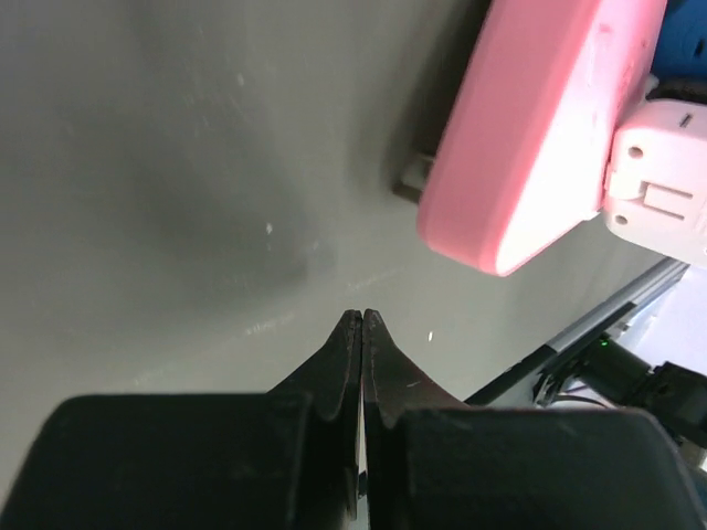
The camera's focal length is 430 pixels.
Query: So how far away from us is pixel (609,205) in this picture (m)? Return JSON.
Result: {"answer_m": 0.195}
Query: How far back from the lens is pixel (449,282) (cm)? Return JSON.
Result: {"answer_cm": 22.7}
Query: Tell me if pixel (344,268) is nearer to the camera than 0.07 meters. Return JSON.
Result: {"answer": false}
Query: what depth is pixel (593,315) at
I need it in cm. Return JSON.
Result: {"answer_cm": 47.6}
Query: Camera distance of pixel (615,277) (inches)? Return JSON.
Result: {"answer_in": 17.7}
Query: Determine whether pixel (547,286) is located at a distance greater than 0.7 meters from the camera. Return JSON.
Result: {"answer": false}
